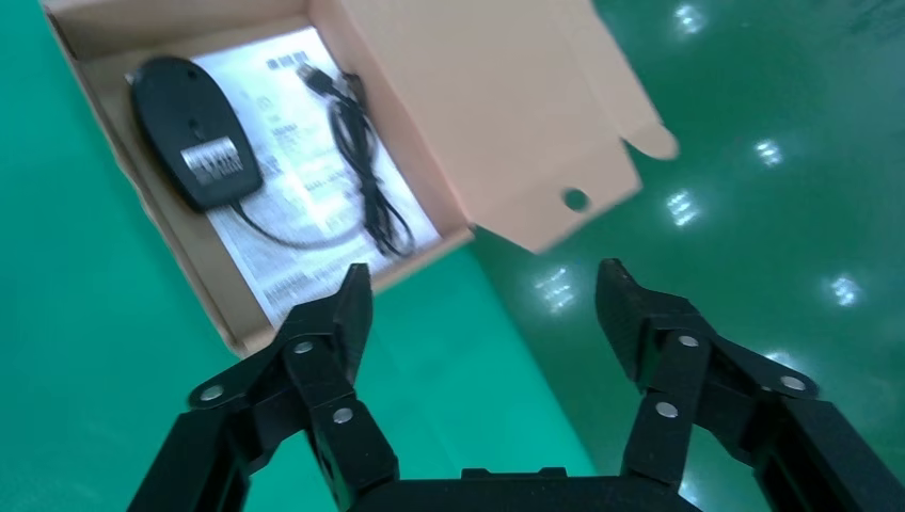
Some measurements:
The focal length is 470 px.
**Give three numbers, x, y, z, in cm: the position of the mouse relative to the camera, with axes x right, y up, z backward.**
[-18.4, 9.7, -31.7]

